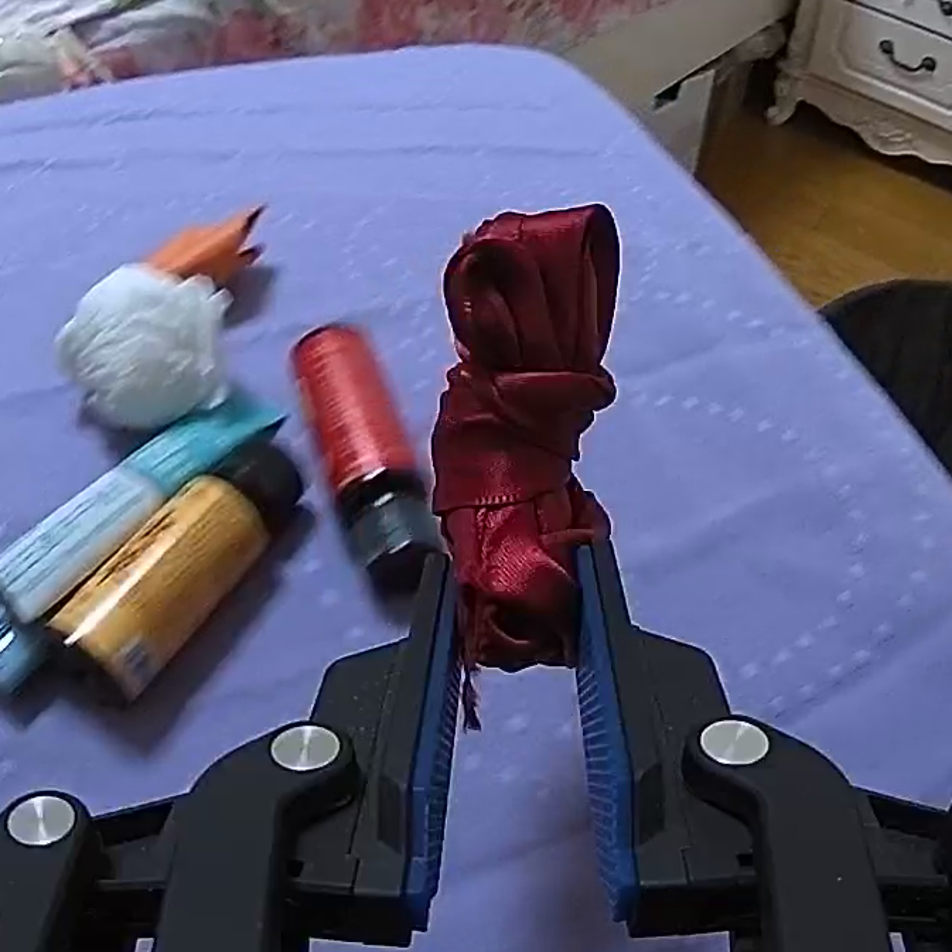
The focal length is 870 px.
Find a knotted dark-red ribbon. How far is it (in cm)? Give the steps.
Position in the image: (531, 279)
Edges: (508, 667), (536, 214)
Apparent size = √((536 − 508)² + (667 − 214)²) = 454 px
True size ≈ 6.2 cm
Distance from the camera = focal length × true size / apparent size = 870 × 6.2 / 454 = 11.9 cm
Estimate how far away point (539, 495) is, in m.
0.119
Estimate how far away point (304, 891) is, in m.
0.060
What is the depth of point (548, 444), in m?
0.123
